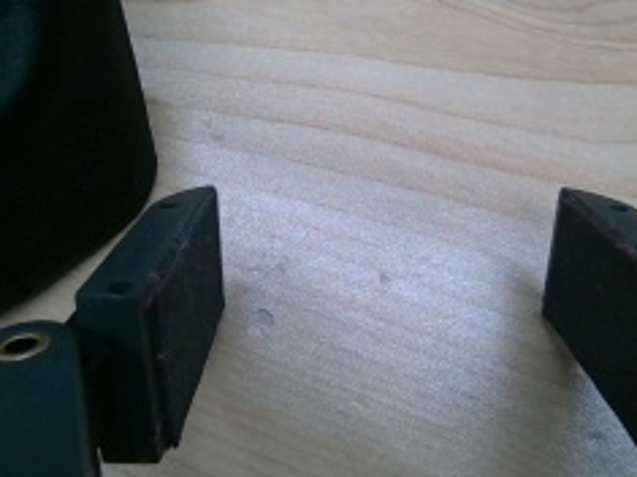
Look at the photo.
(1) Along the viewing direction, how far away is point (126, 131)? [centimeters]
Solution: From the viewpoint of this photo, point (126, 131) is 10.5 centimeters away.
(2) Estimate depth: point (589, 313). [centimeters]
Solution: From where the picture was taken, point (589, 313) is about 8.1 centimeters away.
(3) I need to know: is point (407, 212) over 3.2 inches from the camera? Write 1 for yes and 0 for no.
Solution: 1
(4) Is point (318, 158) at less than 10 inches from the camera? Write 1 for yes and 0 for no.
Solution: 1
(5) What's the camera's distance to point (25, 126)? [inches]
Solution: The camera sees point (25, 126) at a depth of 3.3 inches.
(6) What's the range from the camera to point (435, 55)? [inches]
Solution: The estimated depth of point (435, 55) from the camera is 5.2 inches.
